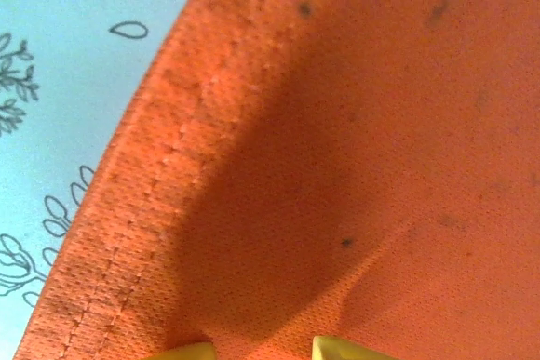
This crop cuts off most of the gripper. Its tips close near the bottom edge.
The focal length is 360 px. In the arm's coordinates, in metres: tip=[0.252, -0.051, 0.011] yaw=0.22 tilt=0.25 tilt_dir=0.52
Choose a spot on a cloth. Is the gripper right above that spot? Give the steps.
Cloth: at (323, 166)
Where the gripper would land: (260, 354)
Offset right in the picture ≈ 0.014 m
Offset up in the picture ≈ 0.049 m
Picture right, in the arm's axes = (cos(yaw), sin(yaw)) = (cos(0.22), sin(0.22)) = (0.976, 0.218)
Picture up, in the arm's axes = (-sin(yaw), cos(yaw)) = (-0.218, 0.976)
Move = offset right × picture right + offset up × picture up = 0.014 × (0.976, 0.218) + 0.049 × (-0.218, 0.976) = (0.003, 0.051) m
Goal = tip + move = (0.252, -0.051) + (0.003, 0.051) = (0.255, 0.000) m
Length of the move = √(0.003² + 0.051²) = 0.051 m
Lined up (within 0.02 m)? 0.051 ≥ 0.02, so no
